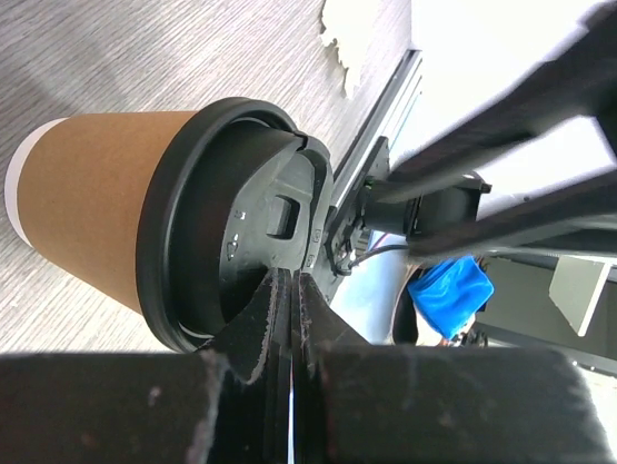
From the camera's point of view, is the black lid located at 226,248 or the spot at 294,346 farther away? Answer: the black lid located at 226,248
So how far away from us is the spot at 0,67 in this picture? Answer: 15.0 cm
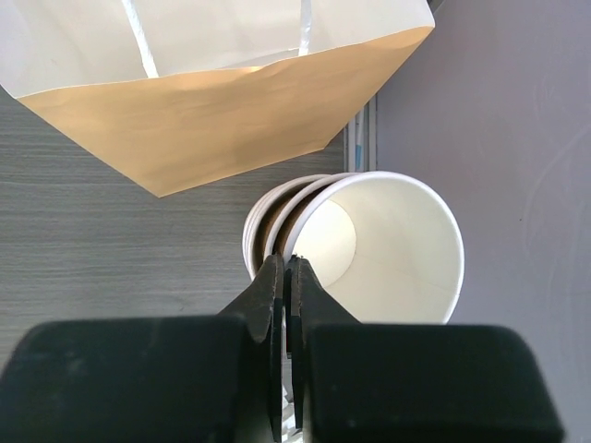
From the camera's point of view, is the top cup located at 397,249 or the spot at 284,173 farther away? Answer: the spot at 284,173
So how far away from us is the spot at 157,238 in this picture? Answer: 42.7 cm
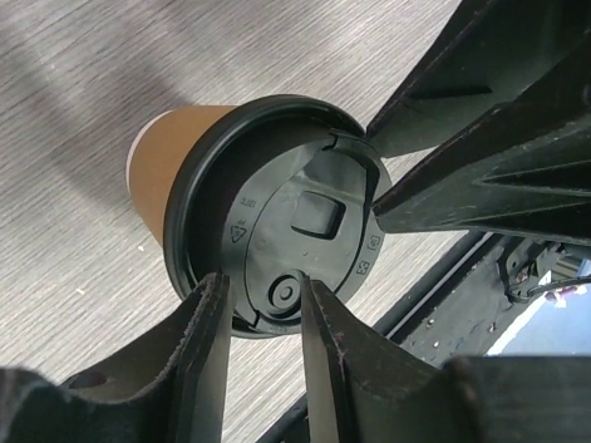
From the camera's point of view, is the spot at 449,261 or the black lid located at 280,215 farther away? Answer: the spot at 449,261
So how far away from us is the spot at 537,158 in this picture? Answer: 11.9 cm
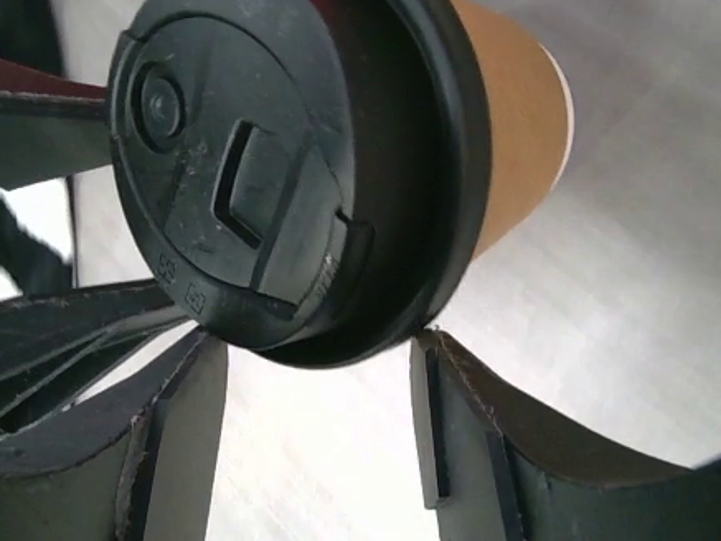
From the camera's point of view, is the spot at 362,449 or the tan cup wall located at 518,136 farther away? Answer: the spot at 362,449
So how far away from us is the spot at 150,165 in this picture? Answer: 13.2 cm
